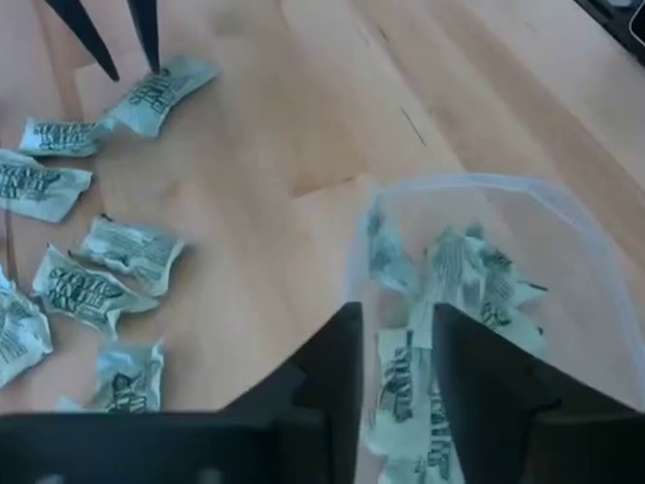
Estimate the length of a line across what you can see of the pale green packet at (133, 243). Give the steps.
True size ≈ 2.4 cm
Opposite edges: (120, 272), (143, 225)
Size in the image = √((143 - 120)² + (272 - 225)²) = 52 px
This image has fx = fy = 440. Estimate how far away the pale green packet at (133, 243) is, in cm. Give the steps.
Distance = focal length · true size / size in the image = 440 · 2.4 / 52 = 20.3 cm
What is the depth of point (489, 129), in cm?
24.1
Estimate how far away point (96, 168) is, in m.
0.227
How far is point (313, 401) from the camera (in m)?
0.061
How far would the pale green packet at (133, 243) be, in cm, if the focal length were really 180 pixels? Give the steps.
Distance = focal length · true size / size in the image = 180 · 2.4 / 52 = 8.3 cm
